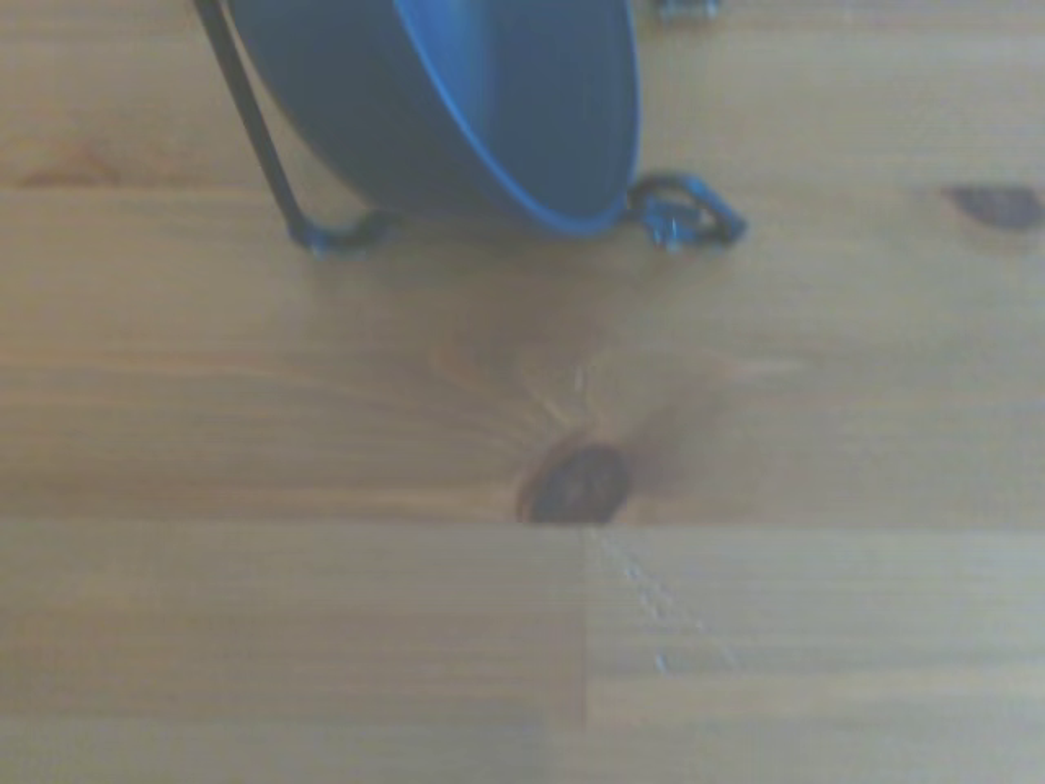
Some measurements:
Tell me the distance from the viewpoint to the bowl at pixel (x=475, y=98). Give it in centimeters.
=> 28.1 centimeters
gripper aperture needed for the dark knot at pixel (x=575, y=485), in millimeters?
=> 27 millimeters
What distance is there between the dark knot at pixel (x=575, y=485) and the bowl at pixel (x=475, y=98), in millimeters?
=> 112 millimeters
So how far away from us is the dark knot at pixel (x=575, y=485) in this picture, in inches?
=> 10.3 inches
